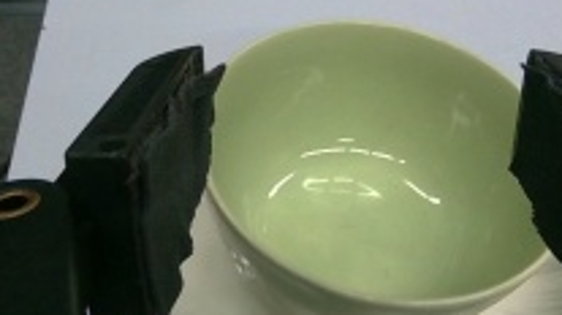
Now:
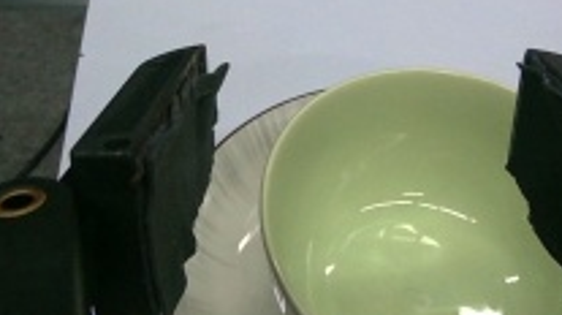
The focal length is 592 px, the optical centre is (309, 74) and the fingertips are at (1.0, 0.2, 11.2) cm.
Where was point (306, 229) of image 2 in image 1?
[248, 177]
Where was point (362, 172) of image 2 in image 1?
[304, 120]
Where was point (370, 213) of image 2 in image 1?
[314, 162]
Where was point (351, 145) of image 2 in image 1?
[293, 92]
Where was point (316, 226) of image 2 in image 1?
[258, 174]
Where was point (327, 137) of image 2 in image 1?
[265, 82]
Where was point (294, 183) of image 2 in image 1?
[232, 131]
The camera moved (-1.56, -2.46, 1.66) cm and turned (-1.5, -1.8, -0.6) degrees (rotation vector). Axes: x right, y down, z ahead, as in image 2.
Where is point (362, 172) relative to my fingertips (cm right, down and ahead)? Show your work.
In image 1: (304, 120)
Lens distortion: small
With the camera's turn undone = (304, 120) rotated by (1.5, 1.8, 0.6) degrees = (322, 104)
Disparity in y = 104 - 172 = -68 px
Pixels from centre = 104 - 74 = 30 px
Depth = (focal length * move down - pixels from centre * move ahead) / disparity = (592 * (-2.46) - 30 * 1.66) / (-68) = (-1456.32 - 49.8) / (-68) = -1506.12 / (-68) = 22.1 cm
Right of the camera = (x - centre x) * depth / focal length = (362 - 309) * 22.1 / 592 = 2.0 cm
Down from the camera = (y - centre y) * depth / focal length = (172 - 74) * 22.1 / 592 = 3.7 cm
From the fingertips = (right, down, depth) - fingertips = (2.0, 3.7, 22.1) - (1.0, 0.2, 11.2) = (1.0, 3.5, 10.9) cm
Between the fingers? no
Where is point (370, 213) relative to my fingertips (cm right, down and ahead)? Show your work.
In image 1: (314, 162)
Lens distortion: small
With the camera's turn undone = (314, 162) rotated by (1.5, 1.8, 0.6) degrees = (332, 146)
Disparity in y = 146 - 213 = -67 px
Pixels from centre = 146 - 74 = 72 px
Depth = (focal length * move down - pixels from centre * move ahead) / disparity = (592 * (-2.46) - 72 * 1.66) / (-67) = (-1456.32 - 119.52) / (-67) = -1575.84 / (-67) = 23.5 cm
Right of the camera = (x - centre x) * depth / focal length = (370 - 309) * 23.5 / 592 = 2.4 cm
Down from the camera = (y - centre y) * depth / focal length = (213 - 74) * 23.5 / 592 = 5.5 cm
From the fingertips = (right, down, depth) - fingertips = (2.4, 5.5, 23.5) - (1.0, 0.2, 11.2) = (1.4, 5.3, 12.3) cm
Between the fingers? no
